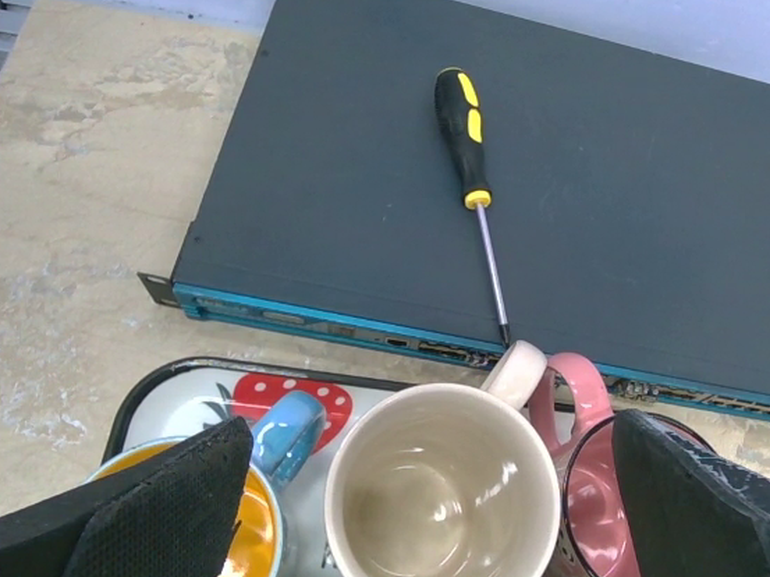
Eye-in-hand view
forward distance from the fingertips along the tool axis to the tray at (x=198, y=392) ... 13 centimetres
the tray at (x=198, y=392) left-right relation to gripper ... left
